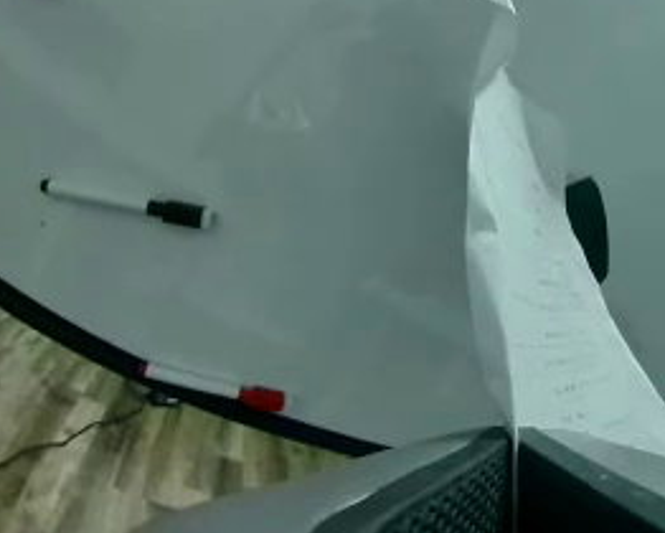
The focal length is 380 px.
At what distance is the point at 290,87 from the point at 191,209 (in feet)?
0.358

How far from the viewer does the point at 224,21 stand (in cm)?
25.7

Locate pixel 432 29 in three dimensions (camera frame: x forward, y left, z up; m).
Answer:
(0.271, -0.066, 0.189)

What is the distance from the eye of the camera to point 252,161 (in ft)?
0.945

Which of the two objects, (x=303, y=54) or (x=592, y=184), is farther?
(x=592, y=184)

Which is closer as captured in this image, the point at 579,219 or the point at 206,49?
the point at 206,49

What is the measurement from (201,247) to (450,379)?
0.258 meters

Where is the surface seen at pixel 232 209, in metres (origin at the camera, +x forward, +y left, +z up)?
(0.296, 0.073, 0.040)

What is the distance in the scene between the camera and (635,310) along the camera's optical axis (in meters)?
0.411

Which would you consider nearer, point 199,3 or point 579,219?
point 199,3

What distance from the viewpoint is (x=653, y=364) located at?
45.9cm

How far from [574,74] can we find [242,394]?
42.1 centimetres

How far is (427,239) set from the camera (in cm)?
32.5

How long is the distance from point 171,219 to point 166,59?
0.108 m

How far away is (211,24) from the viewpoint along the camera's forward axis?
0.256m

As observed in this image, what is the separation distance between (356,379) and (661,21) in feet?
1.754

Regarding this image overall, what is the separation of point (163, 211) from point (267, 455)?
1.407 metres

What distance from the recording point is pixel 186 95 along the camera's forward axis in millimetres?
270

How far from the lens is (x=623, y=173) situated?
34.0 centimetres

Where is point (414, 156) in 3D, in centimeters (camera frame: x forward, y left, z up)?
(30.1, -6.2, 8.9)

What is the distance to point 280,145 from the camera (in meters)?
0.287
